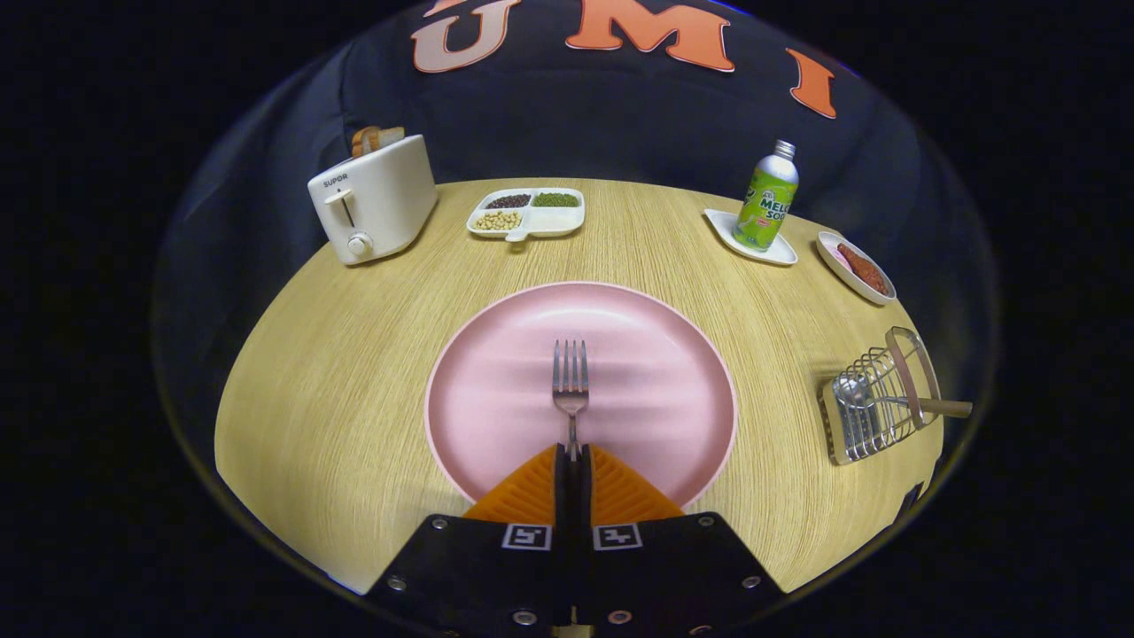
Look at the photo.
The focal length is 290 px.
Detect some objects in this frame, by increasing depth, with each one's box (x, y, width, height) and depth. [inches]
1. pink plate: [425, 282, 313, 225]; 7.3 in
2. white toaster: [307, 135, 131, 130]; 9.1 in
3. green bottle: [733, 140, 65, 111]; 9.4 in
4. white divided plate: [466, 187, 120, 55]; 12.8 in
5. white divided plate: [704, 209, 94, 57]; 12.8 in

